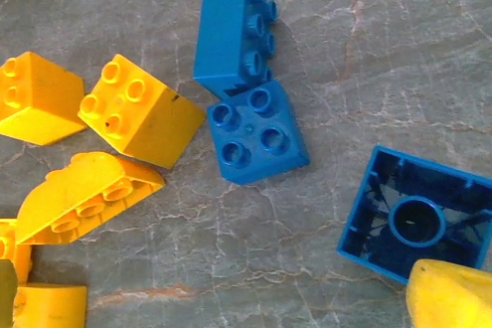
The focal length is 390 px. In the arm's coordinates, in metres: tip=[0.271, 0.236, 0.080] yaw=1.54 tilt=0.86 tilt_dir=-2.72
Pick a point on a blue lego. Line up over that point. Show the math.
Blue lego: at (418, 208)
Going straight down, the gripper lands at: (289, 269)
Offset right in the picture ≈ 0.047 m
Offset up in the picture ≈ 0.017 m
Picture right, in the arm's axes = (cos(yaw), sin(yaw)) = (cos(1.54), sin(1.54)) = (0.031, 1.000)
Picture up, in the arm's axes = (-sin(yaw), cos(yaw)) = (-1.000, 0.031)
Move = offset right × picture right + offset up × picture up = 0.047 × (0.031, 1.000) + 0.017 × (-1.000, 0.031) = (-0.016, 0.048) m
Goal = tip + move = (0.271, 0.236) + (-0.016, 0.048) = (0.255, 0.284) m
Distance to move = √((-0.016)² + 0.048²) = 0.051 m
Lined up already (within 0.02 m)? 0.051 ≥ 0.02, so no
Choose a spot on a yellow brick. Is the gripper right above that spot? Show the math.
Yellow brick: at (140, 115)
Going straight down, the gripper lands at: (289, 269)
Offset right in the picture ≈ -0.044 m
Offset up in the picture ≈ 0.057 m
Picture right, in the arm's axes = (cos(yaw), sin(yaw)) = (cos(1.54), sin(1.54)) = (0.031, 1.000)
Picture up, in the arm's axes = (-sin(yaw), cos(yaw)) = (-1.000, 0.031)
Move = offset right × picture right + offset up × picture up = -0.044 × (0.031, 1.000) + 0.057 × (-1.000, 0.031) = (-0.058, -0.042) m
Goal = tip + move = (0.271, 0.236) + (-0.058, -0.042) = (0.213, 0.194) m
Distance to move = √((-0.058)² + (-0.042)²) = 0.072 m
Lined up (within 0.02 m)? 0.072 ≥ 0.02, so no
